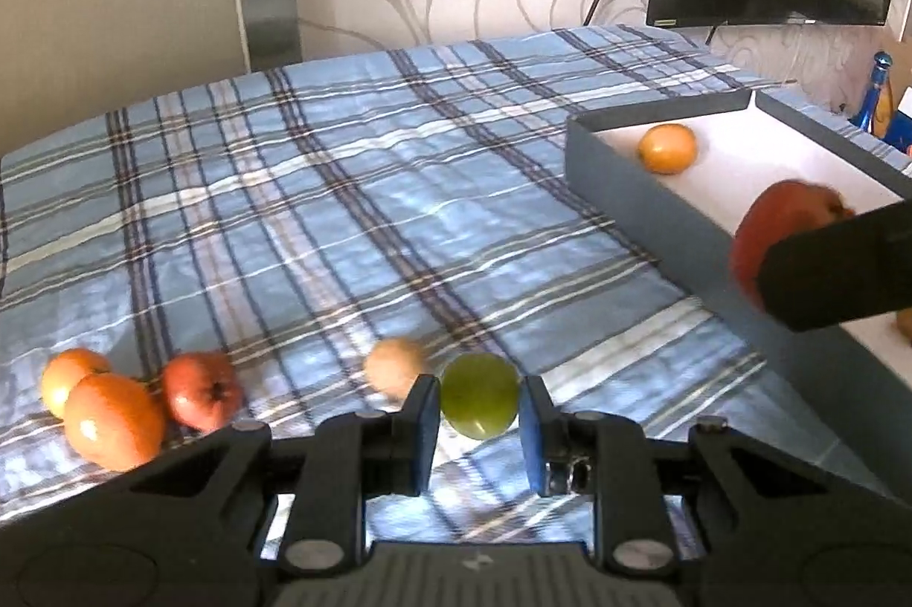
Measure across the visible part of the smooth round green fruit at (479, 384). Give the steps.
Actual size ≈ 2.6 cm
Opposite edges: (479, 353), (479, 440)
Size in the image = 440 - 353 = 87 px
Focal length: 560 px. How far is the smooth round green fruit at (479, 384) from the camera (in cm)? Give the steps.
Distance = focal length × actual size / size in the image = 560 × 2.6 / 87 = 16.7 cm
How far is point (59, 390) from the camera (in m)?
0.168
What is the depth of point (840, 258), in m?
0.082
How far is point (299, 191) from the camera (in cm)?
31.4
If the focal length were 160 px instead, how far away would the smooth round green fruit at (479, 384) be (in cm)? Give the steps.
Distance = focal length × actual size / size in the image = 160 × 2.6 / 87 = 4.8 cm
